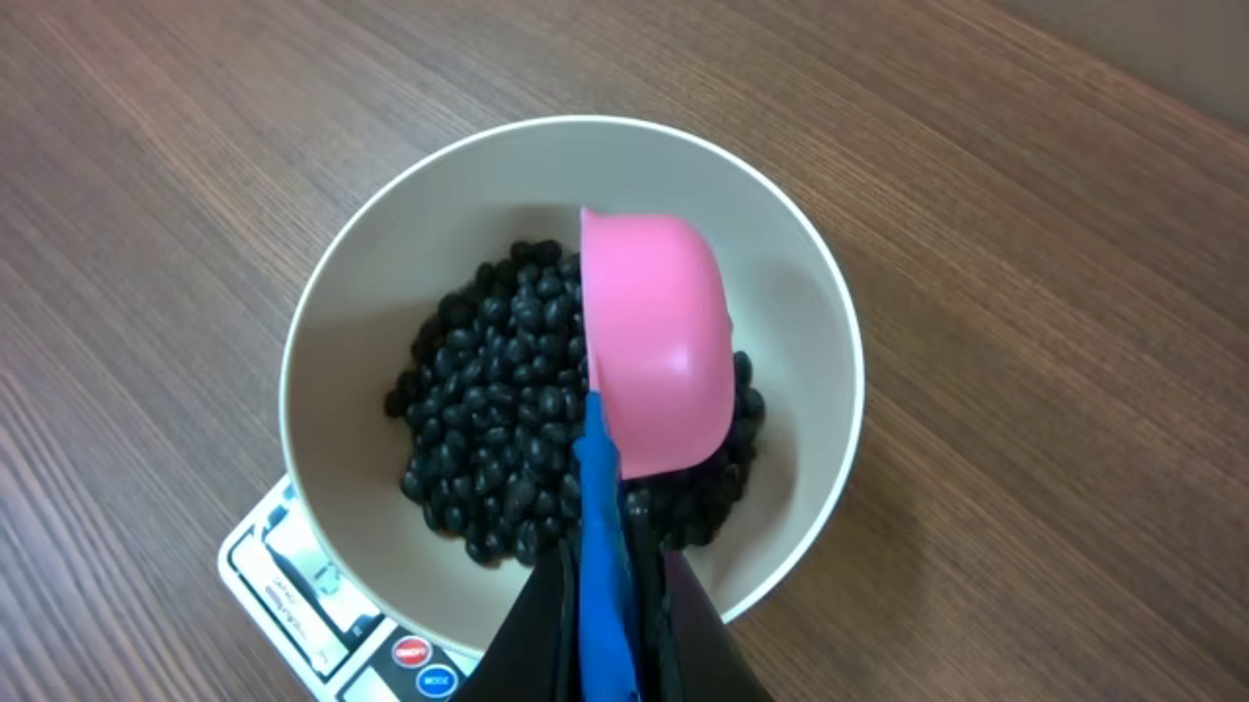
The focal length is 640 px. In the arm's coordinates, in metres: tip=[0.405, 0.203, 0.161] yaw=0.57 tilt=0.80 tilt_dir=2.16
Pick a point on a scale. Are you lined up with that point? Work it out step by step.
Scale: at (362, 662)
Going straight down, the gripper lands at: (616, 581)
Gap right in the image ≈ -0.101 m
Gap up in the image ≈ -0.026 m
Image right, in the arm's axes = (cos(yaw), sin(yaw)) = (cos(0.57), sin(0.57)) = (0.842, 0.540)
Image up, in the arm's axes = (-sin(yaw), cos(yaw)) = (-0.540, 0.842)
Move = gap right · image right + gap up · image up = -0.101 · (0.842, 0.540) + (-0.026) · (-0.540, 0.842) = (-0.071, -0.076) m
Target = tip + move = (0.405, 0.203) + (-0.071, -0.076) = (0.334, 0.127) m
Length of the move = √((-0.071)² + (-0.076)²) = 0.104 m
Lined up (within 0.02 m)? 0.104 ≥ 0.02, so no
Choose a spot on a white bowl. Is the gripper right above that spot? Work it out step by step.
White bowl: at (496, 192)
Going straight down, the gripper lands at: (616, 581)
Gap right in the image ≈ -0.047 m
Gap up in the image ≈ 0.135 m
Image right, in the arm's axes = (cos(yaw), sin(yaw)) = (cos(0.57), sin(0.57)) = (0.842, 0.540)
Image up, in the arm's axes = (-sin(yaw), cos(yaw)) = (-0.540, 0.842)
Move = gap right · image right + gap up · image up = -0.047 · (0.842, 0.540) + 0.135 · (-0.540, 0.842) = (-0.112, 0.088) m
Target = tip + move = (0.405, 0.203) + (-0.112, 0.088) = (0.293, 0.291) m
Length of the move = √((-0.112)² + 0.088²) = 0.142 m
Lined up (within 0.02 m)? 0.142 ≥ 0.02, so no
